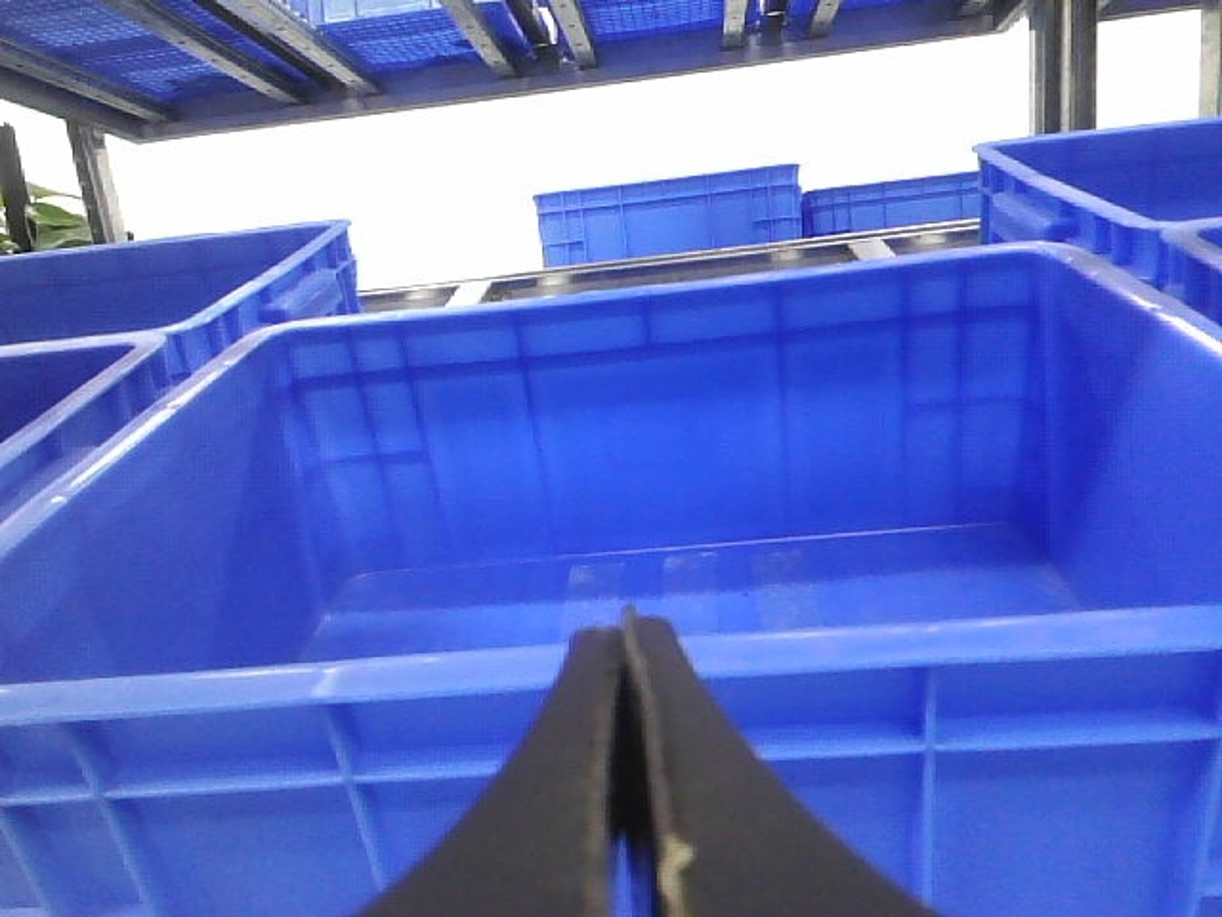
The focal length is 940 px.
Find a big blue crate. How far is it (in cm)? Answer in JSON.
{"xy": [753, 205], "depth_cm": 153.7}
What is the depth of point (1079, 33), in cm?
180.7
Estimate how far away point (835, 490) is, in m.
0.534
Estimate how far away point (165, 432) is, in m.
0.407
